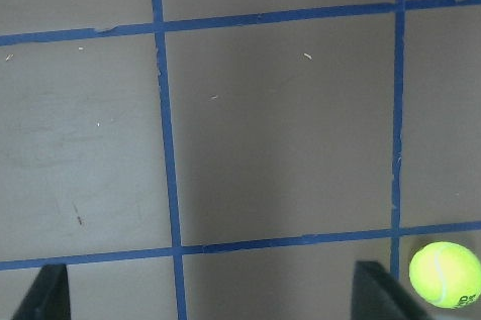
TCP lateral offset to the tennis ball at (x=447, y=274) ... 25cm right
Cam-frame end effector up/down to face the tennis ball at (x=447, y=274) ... Down
